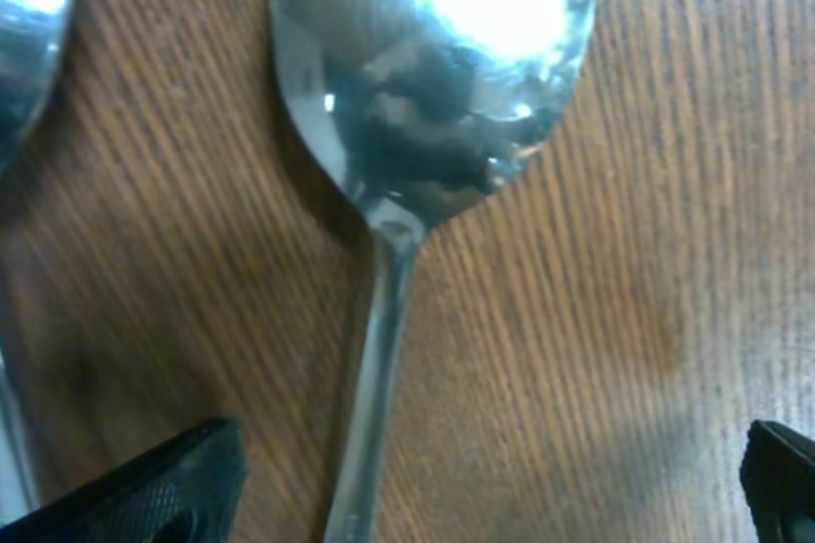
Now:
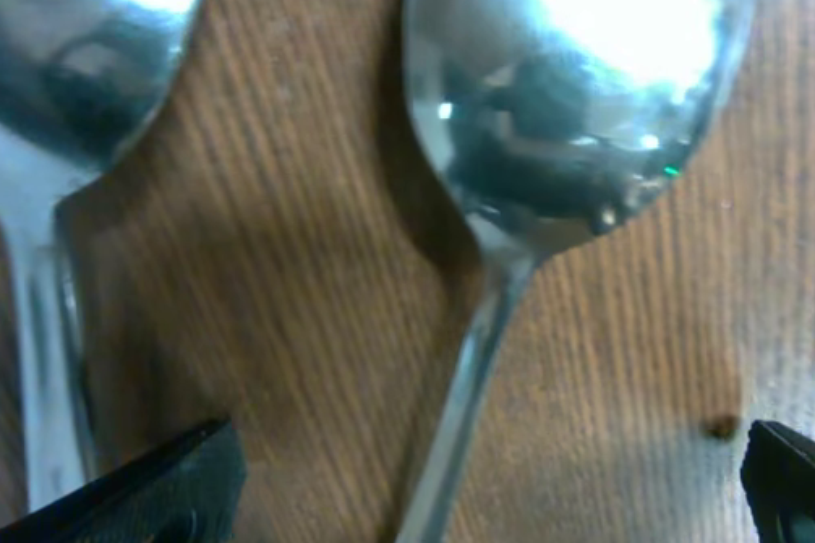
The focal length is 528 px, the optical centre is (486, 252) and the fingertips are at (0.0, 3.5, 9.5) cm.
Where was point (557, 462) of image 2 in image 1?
[481, 429]
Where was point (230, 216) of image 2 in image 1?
[141, 212]
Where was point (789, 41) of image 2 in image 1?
[650, 16]
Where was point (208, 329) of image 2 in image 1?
[131, 324]
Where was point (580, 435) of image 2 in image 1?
[500, 402]
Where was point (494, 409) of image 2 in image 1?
[415, 382]
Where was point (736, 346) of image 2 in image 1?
[638, 307]
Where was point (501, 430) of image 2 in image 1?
[423, 402]
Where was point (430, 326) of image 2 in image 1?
[343, 306]
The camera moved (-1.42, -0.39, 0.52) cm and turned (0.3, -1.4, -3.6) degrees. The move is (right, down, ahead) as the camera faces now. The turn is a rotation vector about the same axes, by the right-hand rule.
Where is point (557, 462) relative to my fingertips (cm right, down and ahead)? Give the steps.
Match in image 1: (481, 429)
Lens distortion: small
With the camera's turn undone = (481, 429) rotated by (-0.3, 1.4, 3.6) degrees = (483, 432)
Disparity in x = 483 - 557 = -74 px
Pixels from centre = 483 - 486 = -3 px
Depth = (focal length * move right - pixels from centre * move ahead) / disparity = (528 * (-1.42) - (-3) * 0.52) / (-74) = (-749.76 - (-1.56)) / (-74) = -748.2 / (-74) = 10.1 cm
Right of the camera = (x - centre x) * depth / focal length = (557 - 486) * 10.1 / 528 = 1.4 cm
Down from the camera = (y - centre y) * depth / focal length = (462 - 252) * 10.1 / 528 = 4.0 cm
Offset = (right, down, depth) - fingertips = (1.4, 4.0, 10.1) - (0.0, 3.5, 9.5) = (1.4, 0.5, 0.6) cm
Between the fingers? yes
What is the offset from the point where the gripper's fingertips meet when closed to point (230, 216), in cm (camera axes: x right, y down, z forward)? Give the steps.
Match in image 1: (141, 212)
Lens distortion: small
With the camera's turn undone = (141, 212) rotated by (-0.3, 1.4, 3.6) degrees = (162, 195)
Disparity in x = 162 - 230 = -68 px
Pixels from centre = 162 - 486 = -324 px
Depth = (focal length * move right - pixels from centre * move ahead) / disparity = (528 * (-1.42) - (-324) * 0.52) / (-68) = (-749.76 - (-168.48)) / (-68) = -581.28 / (-68) = 8.5 cm
Right of the camera = (x - centre x) * depth / focal length = (230 - 486) * 8.5 / 528 = -4.1 cm
Down from the camera = (y - centre y) * depth / focal length = (216 - 252) * 8.5 / 528 = -0.6 cm
Offset = (right, down, depth) - fingertips = (-4.1, -0.6, 8.5) - (0.0, 3.5, 9.5) = (-4.1, -4.1, -1.0) cm
Between the fingers? no
